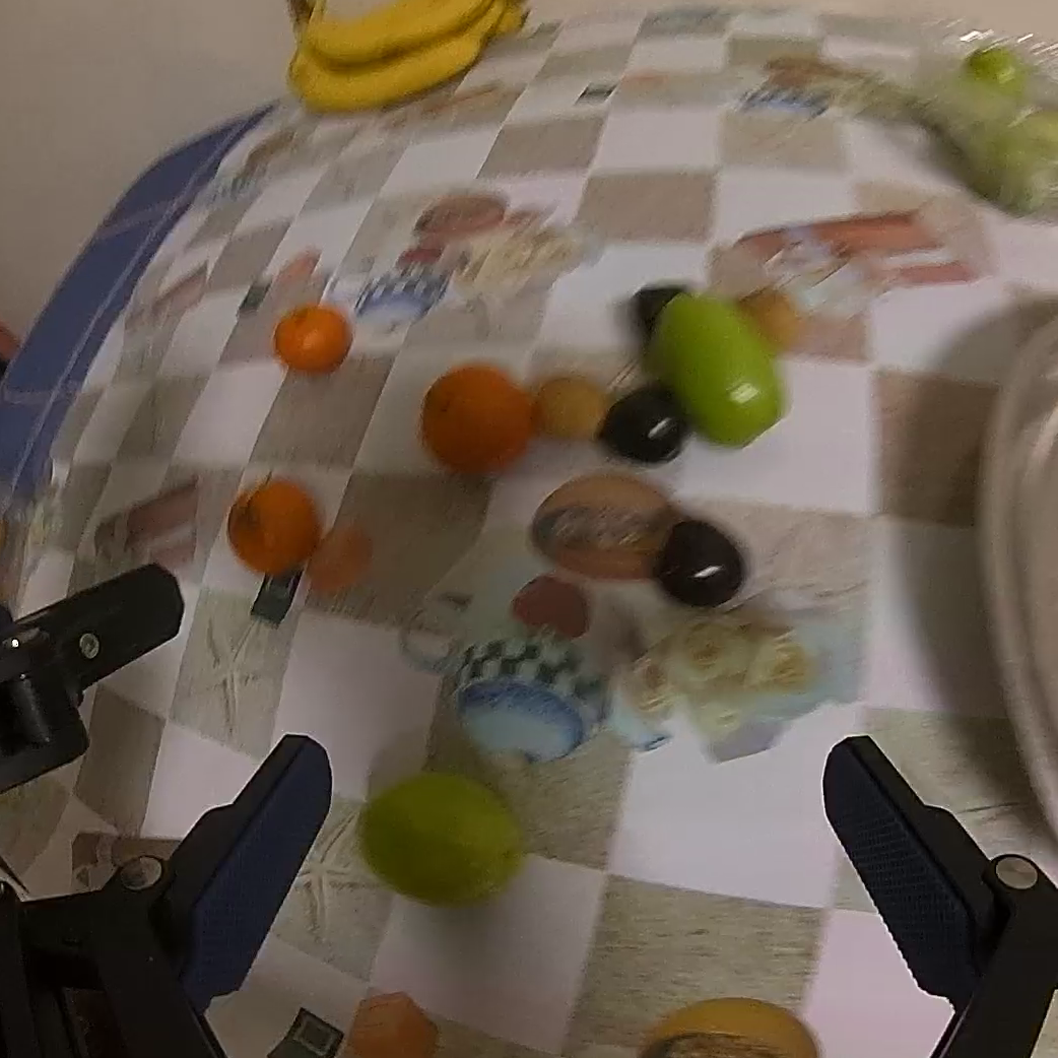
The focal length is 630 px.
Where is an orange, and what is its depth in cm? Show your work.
Pixel: (476, 412)
Edge pixels: (421, 418), (533, 418)
Apparent size = 533 - 421 = 112 px
Actual size ≈ 3.9 cm
Distance from the camera = focal length * actual size / apparent size = 630 * 3.9 / 112 = 21.9 cm
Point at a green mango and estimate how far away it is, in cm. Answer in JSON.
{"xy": [708, 353], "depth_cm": 18.4}
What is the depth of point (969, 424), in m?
0.189
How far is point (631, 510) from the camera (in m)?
0.210
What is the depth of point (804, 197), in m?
0.241
